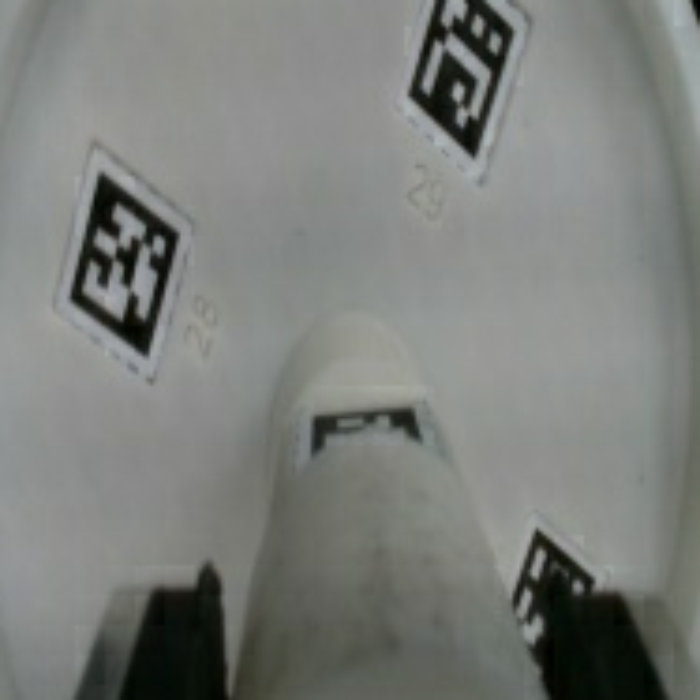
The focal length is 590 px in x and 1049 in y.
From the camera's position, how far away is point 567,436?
16.6 centimetres

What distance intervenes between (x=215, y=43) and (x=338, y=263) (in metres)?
0.043

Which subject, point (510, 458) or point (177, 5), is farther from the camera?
point (510, 458)

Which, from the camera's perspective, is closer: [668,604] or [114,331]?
[114,331]

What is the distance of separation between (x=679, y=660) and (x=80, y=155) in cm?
13.5

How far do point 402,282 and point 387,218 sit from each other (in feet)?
0.034

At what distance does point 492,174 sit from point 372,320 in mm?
38

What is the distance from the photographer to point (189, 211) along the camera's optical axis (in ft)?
0.484

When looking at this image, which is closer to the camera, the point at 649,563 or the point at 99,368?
the point at 99,368

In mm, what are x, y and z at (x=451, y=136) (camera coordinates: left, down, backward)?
(-26, -31, -152)

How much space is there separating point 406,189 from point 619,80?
0.190ft

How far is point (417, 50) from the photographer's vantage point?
0.485 feet

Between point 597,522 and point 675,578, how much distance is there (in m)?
0.024

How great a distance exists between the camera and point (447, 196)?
0.505 ft

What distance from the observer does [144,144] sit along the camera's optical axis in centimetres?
14.4

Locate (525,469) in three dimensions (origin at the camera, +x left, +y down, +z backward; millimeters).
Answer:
(-49, 19, -167)

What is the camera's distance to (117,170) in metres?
0.144

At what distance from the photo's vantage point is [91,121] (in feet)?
0.466

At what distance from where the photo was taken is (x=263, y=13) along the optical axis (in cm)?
14.3

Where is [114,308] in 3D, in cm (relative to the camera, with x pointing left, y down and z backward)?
(5.9, -0.6, -14.9)

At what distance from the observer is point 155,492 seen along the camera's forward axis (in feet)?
0.513
